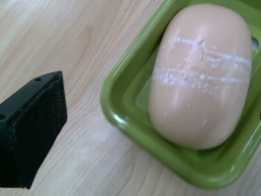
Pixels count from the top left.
Let me know the length of the soap @ (201, 74). 9.0 cm
Hey, how wide's the soap @ (201, 74)? 5.6 cm
How far does the camera sit from the soap @ (201, 74)? 12.2 cm
